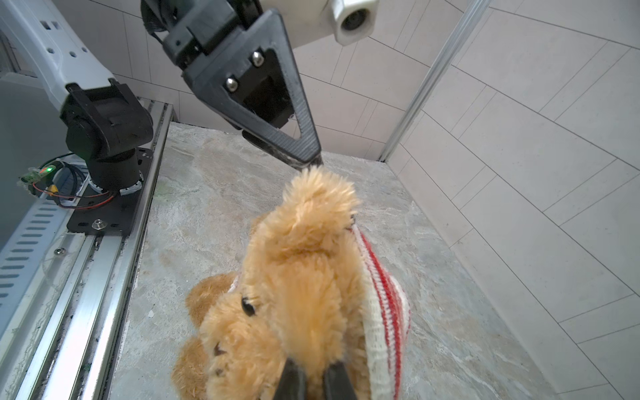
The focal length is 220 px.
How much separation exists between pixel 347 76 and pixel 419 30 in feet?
0.742

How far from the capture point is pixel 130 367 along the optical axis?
24.7cm

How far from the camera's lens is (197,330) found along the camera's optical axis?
0.920 ft

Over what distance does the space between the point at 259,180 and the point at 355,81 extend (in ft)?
1.409

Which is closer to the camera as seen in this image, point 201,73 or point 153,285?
point 201,73

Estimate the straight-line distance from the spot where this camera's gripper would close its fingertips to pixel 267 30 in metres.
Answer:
0.158

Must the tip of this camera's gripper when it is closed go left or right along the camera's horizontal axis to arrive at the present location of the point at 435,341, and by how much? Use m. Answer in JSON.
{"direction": "right", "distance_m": 0.234}

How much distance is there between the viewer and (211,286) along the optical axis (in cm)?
32.6

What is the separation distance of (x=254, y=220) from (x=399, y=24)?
634 millimetres

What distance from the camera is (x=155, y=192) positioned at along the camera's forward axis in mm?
406

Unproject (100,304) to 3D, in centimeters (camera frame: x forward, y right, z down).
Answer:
(27.4, -25.3, 10.1)

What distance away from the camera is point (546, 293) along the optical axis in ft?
1.546

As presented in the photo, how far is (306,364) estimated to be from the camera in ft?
0.220

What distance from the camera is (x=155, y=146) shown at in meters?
0.479

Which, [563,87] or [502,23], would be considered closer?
[563,87]

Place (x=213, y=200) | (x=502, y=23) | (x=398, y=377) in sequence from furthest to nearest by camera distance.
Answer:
(x=502, y=23) > (x=213, y=200) > (x=398, y=377)

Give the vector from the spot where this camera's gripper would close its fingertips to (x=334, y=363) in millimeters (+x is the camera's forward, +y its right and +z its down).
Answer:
(-23, 10, -6)

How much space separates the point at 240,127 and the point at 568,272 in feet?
2.152

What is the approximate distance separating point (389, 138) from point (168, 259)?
0.806 m

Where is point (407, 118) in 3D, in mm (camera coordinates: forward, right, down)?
(796, 352, -320)

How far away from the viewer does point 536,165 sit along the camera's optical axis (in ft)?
1.641

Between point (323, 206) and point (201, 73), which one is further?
point (201, 73)

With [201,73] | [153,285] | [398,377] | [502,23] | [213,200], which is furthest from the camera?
[502,23]

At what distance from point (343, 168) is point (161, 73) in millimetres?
530

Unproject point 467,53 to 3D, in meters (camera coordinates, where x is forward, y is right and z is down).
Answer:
(0.645, 0.456, -0.435)

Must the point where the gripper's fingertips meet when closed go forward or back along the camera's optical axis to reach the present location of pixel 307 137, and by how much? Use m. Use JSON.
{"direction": "forward", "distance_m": 0.049}

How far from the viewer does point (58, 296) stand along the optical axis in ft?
0.861
